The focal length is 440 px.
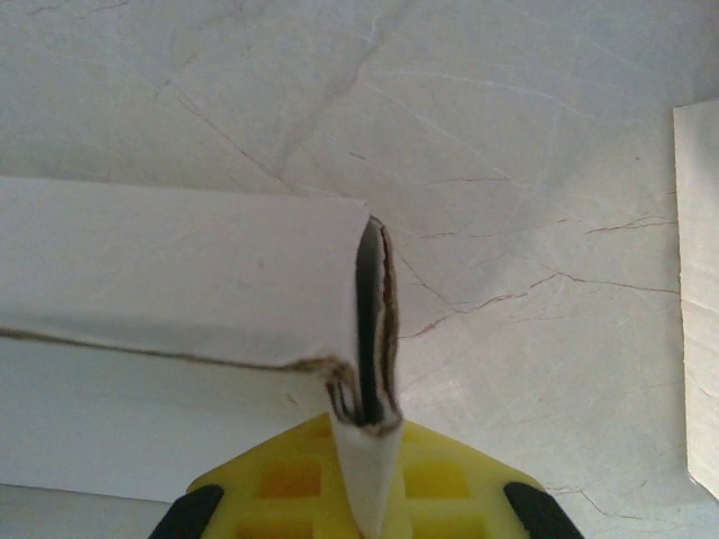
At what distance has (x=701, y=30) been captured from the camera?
12.8 cm

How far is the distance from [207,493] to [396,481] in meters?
0.028

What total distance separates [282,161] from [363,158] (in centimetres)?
2.5

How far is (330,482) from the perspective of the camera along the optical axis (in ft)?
0.220

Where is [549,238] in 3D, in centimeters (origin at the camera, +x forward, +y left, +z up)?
(14.2, -6.3, 1.0)

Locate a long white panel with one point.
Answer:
(180, 264)

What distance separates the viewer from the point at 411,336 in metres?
0.150

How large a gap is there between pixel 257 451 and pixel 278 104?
9.9 cm

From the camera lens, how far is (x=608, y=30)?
12.7 centimetres

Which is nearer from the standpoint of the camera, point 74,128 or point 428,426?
point 74,128

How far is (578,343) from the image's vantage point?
0.495 feet

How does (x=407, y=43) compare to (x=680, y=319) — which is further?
(x=680, y=319)

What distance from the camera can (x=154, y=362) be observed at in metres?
0.147

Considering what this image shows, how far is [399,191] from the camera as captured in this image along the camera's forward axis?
13.8 centimetres

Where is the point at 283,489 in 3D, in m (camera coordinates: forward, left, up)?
(0.071, 0.011, -0.035)

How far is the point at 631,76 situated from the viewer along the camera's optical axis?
0.130 meters

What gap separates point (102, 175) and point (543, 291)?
146 millimetres
